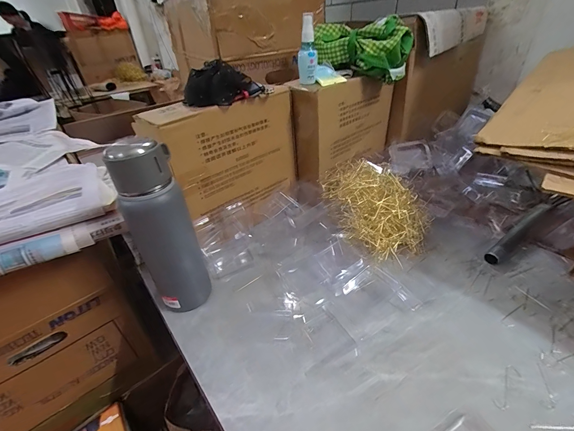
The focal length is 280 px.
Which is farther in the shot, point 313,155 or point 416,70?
point 416,70

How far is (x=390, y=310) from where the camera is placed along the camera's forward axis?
0.45 metres

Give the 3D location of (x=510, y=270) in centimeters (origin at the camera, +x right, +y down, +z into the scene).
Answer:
(39.4, 9.6, 49.8)

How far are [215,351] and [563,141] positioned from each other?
0.57 m

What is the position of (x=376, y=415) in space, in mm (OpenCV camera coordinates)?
(105, 234, 331)

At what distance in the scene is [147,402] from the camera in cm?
72.2

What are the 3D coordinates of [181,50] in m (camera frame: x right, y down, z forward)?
(-0.365, -0.570, 0.982)

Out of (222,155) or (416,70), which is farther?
(416,70)

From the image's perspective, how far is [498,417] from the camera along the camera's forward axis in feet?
1.06

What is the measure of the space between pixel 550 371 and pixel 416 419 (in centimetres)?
19.1

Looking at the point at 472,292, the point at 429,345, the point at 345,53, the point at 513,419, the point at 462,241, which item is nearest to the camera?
the point at 513,419

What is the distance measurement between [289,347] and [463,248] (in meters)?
0.38

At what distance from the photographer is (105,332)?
1.937 feet

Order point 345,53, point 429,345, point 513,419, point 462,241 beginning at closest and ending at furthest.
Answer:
1. point 513,419
2. point 429,345
3. point 462,241
4. point 345,53

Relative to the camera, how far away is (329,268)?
1.659 ft

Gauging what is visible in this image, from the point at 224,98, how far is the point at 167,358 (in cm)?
65.5

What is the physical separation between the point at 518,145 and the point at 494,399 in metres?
0.35

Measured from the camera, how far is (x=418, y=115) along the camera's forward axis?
81.0 centimetres

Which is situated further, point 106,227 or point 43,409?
point 43,409

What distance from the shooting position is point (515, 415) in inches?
12.71

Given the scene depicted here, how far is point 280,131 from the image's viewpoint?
0.60 meters

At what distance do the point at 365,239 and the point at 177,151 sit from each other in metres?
0.36

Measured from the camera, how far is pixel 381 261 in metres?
0.51
